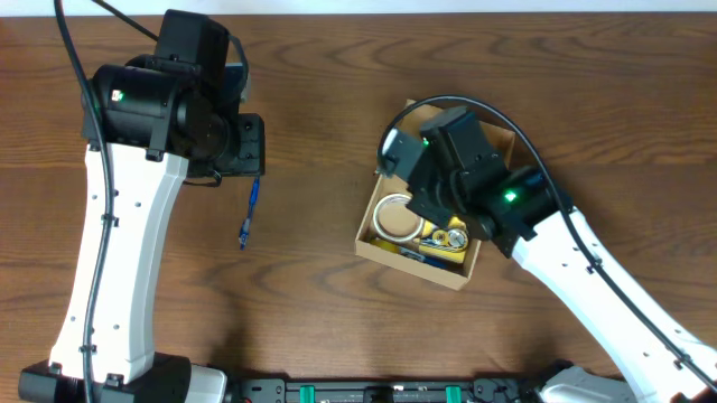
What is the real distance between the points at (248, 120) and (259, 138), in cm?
2.4
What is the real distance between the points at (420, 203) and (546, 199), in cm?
19.7
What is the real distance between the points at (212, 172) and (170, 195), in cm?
15.0
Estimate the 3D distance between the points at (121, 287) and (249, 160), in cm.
21.6
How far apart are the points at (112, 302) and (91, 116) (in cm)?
14.1
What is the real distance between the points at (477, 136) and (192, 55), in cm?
28.4
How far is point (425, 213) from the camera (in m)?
0.66
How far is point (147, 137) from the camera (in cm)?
38.2
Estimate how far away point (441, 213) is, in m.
0.66
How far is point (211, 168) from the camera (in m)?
0.56
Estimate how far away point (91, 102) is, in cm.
38.5
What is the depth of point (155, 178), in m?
0.39
